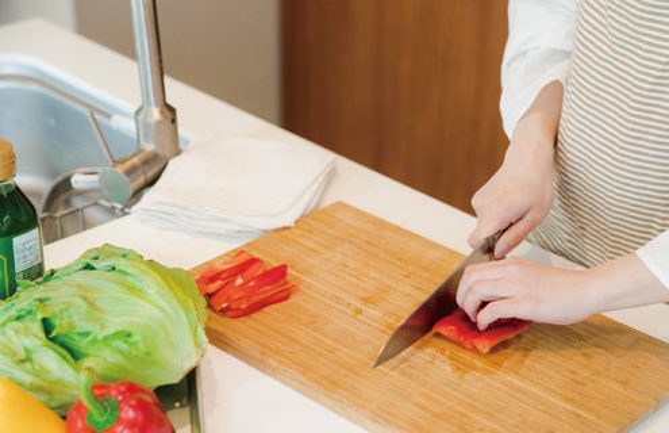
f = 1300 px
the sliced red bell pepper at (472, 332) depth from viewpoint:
1.23 meters
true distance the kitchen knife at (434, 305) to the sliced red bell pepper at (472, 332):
0.05 meters
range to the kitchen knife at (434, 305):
1.24 meters
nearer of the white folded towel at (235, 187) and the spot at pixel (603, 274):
the spot at pixel (603, 274)
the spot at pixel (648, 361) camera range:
1.22 meters
